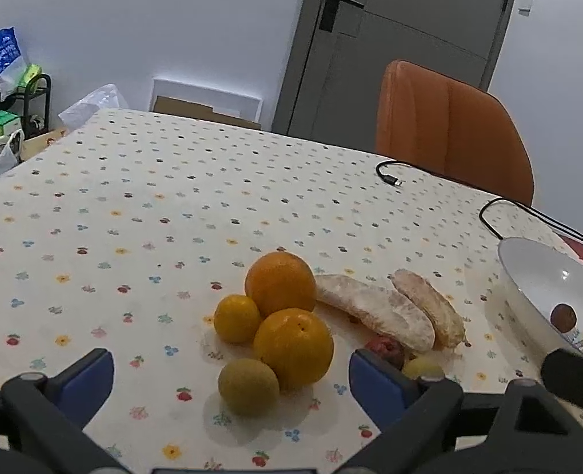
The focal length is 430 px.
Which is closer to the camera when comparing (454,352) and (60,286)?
(60,286)

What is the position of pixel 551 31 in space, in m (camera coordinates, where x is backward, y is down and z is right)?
(-1.292, -0.794, 1.041)

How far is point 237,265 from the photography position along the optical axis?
0.290 meters

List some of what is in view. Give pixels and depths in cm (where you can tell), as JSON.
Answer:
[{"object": "greenish round fruit", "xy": [248, 385], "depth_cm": 17.9}, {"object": "small mandarin", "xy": [237, 318], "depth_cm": 21.6}, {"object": "dotted tablecloth", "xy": [124, 227], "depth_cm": 29.2}, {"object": "small red fruit", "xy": [386, 350]}, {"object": "large orange", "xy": [294, 348], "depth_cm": 19.4}]

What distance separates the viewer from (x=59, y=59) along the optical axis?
5.088 feet

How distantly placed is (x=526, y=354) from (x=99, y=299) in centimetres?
30.8

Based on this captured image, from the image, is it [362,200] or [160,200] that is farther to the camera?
[362,200]

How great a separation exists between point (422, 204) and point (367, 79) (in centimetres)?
137.4

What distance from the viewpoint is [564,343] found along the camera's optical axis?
0.253 metres

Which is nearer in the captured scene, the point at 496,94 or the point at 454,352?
the point at 454,352

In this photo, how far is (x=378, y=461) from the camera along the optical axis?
6.6 cm

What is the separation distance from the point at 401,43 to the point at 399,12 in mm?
137

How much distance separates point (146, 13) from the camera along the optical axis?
1.513m

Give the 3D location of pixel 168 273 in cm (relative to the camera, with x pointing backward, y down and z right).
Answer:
(-26.2, 2.3, -7.7)

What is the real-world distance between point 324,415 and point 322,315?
0.079m

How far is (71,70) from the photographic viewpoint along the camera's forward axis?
5.202 feet

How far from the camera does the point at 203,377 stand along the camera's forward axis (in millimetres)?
199

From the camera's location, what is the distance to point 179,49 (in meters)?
1.605
